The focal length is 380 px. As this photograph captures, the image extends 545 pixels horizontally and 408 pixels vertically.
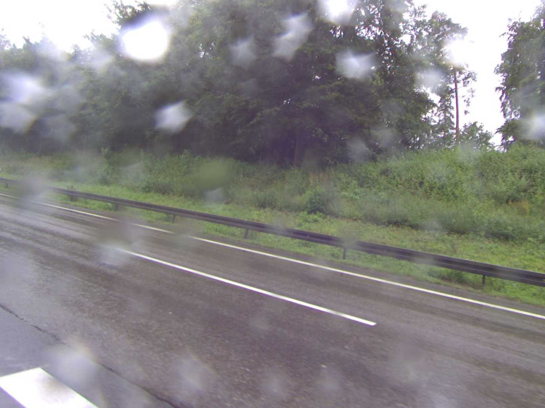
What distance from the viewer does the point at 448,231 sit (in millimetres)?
12722

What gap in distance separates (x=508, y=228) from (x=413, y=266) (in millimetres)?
3660

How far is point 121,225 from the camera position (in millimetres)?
14019

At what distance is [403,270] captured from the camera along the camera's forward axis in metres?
10.5

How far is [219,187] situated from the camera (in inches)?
754

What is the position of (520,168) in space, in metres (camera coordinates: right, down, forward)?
(10.38, -1.43, 15.10)

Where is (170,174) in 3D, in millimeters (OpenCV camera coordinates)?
(-6560, -1878, 25813)

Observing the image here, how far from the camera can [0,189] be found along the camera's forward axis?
25.6 m

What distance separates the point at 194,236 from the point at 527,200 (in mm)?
12280

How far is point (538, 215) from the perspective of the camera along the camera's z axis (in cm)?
1225

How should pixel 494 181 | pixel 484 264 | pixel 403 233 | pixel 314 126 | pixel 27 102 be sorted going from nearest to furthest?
pixel 484 264
pixel 403 233
pixel 494 181
pixel 314 126
pixel 27 102

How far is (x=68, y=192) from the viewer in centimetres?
2159

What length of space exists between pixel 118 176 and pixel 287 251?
16.7 m

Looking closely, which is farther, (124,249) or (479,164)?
(479,164)

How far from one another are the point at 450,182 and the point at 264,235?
8.10 metres

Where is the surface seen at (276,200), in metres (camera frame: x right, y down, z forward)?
(0.21, -0.15, 17.65)

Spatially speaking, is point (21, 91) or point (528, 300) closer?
point (528, 300)

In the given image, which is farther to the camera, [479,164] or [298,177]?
[298,177]

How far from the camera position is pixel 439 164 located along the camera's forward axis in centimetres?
1687

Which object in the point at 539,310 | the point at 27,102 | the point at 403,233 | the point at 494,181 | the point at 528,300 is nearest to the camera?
the point at 539,310

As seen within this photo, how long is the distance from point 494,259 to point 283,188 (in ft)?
37.0

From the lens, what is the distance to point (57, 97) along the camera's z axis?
36.8m

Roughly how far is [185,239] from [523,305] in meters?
9.40
